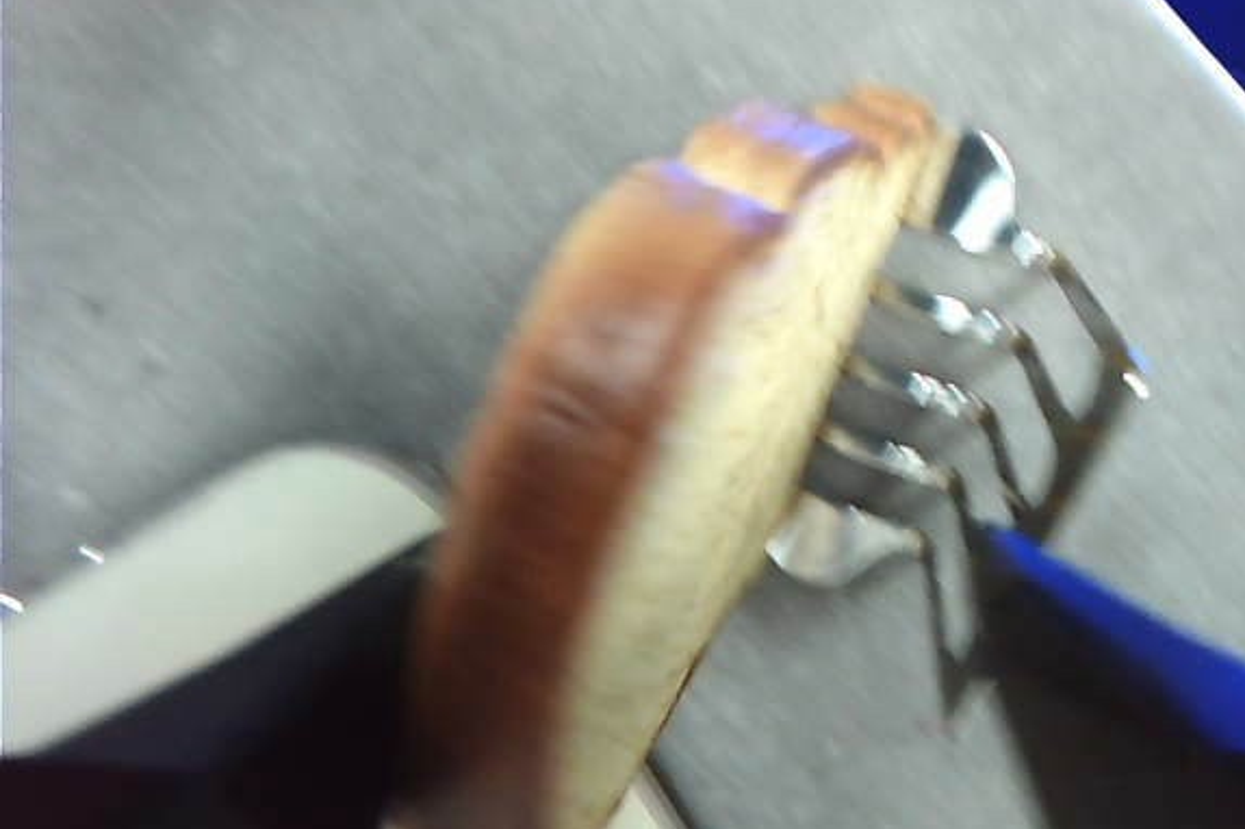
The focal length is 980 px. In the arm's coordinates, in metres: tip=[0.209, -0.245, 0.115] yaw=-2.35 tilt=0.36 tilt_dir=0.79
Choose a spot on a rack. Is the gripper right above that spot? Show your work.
Rack: at (1037, 374)
Going straight down, the gripper lands at: (709, 556)
Error right in the picture ≈ 0.037 m
Error up in the picture ≈ -0.009 m (as if seen from straight overhead; perspective puts the point's pixel above the landing spot)
Picture right, in the arm's axes = (cos(yaw), sin(yaw)) = (cos(-2.35), sin(-2.35)) = (-0.703, -0.711)
Picture up, in the arm's axes = (-sin(yaw), cos(yaw)) = (0.711, -0.703)
Move = error right · picture right + error up · picture up = 0.037 · (-0.703, -0.711) + (-0.009) · (0.711, -0.703) = (-0.032, -0.020) m
New position = tip + move = (0.209, -0.245) + (-0.032, -0.020) = (0.177, -0.265) m
Distance to move = √((-0.032)² + (-0.020)²) = 0.038 m
Lined up (within 0.02 m)? 0.038 ≥ 0.02, so no
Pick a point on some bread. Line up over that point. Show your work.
Bread: at (653, 489)
Going straight down, the gripper lands at: (709, 556)
Error right in the picture ≈ 0.009 m (as if seen from straight overhead; perspective puts the point's pixel left of the landing spot)
Error up in the picture ≈ 0.032 m
Picture right, in the arm's axes = (cos(yaw), sin(yaw)) = (cos(-2.35), sin(-2.35)) = (-0.703, -0.711)
Picture up, in the arm's axes = (-sin(yaw), cos(yaw)) = (0.711, -0.703)
Move = error right · picture right + error up · picture up = 0.009 · (-0.703, -0.711) + 0.032 · (0.711, -0.703) = (0.016, -0.029) m
New position = tip + move = (0.209, -0.245) + (0.016, -0.029) = (0.225, -0.274) m
Distance to move = √(0.016² + (-0.029)²) = 0.033 m
Lined up before moving (within 0.02 m)? 0.033 ≥ 0.02, so no
